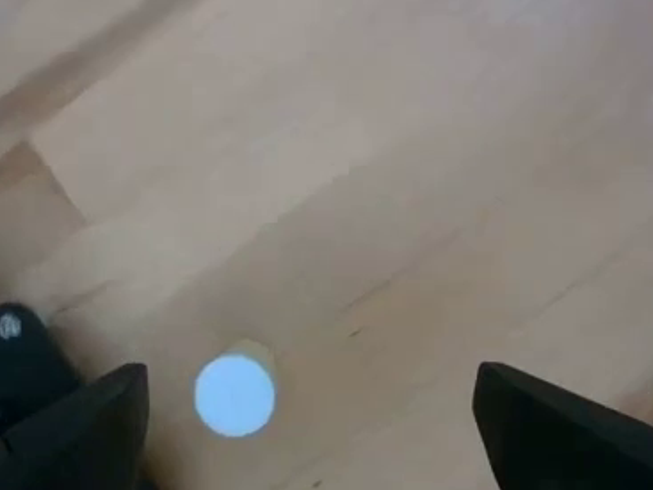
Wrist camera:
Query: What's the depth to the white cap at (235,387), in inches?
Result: 7.4
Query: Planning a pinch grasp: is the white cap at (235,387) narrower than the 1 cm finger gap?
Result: No
